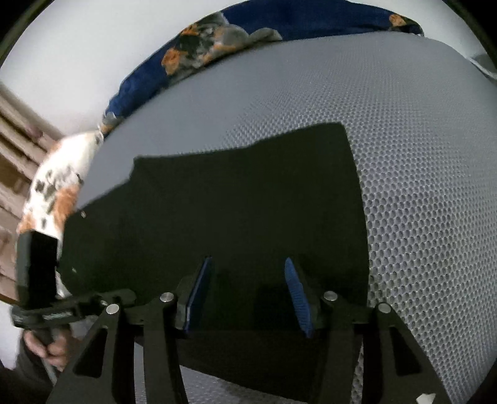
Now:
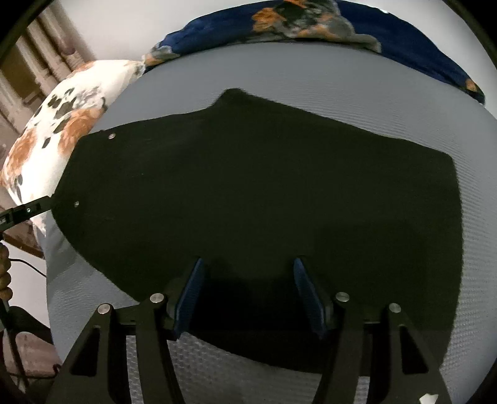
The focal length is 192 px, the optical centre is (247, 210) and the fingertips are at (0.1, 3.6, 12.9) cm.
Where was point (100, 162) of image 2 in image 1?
[81, 237]
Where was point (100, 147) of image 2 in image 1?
[79, 224]
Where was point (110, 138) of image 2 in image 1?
[83, 216]
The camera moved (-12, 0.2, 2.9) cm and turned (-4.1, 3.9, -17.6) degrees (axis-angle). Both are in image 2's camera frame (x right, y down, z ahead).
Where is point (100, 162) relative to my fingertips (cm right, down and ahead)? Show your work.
Match in image 1: (81, 237)
Lens distortion: too large to triangulate
Estimated depth ≈ 20.1 cm
Right of the camera ≈ -20.3 cm
Down from the camera ≈ -6.6 cm
Offset = (right, down, depth) − fingertips = (-20.3, -6.6, 20.1) − (0.1, 3.6, 12.9) = (-20.4, -10.2, 7.2) cm
Would closing now pinch that exact spot? no
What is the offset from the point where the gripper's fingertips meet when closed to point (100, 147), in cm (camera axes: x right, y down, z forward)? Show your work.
Match in image 1: (79, 224)
Lens distortion: too large to triangulate
Estimated depth ≈ 21.3 cm
Right of the camera ≈ -21.9 cm
Down from the camera ≈ -9.4 cm
Offset = (right, down, depth) − fingertips = (-21.9, -9.4, 21.3) − (0.1, 3.6, 12.9) = (-22.0, -13.0, 8.4) cm
Would closing now pinch that exact spot? no
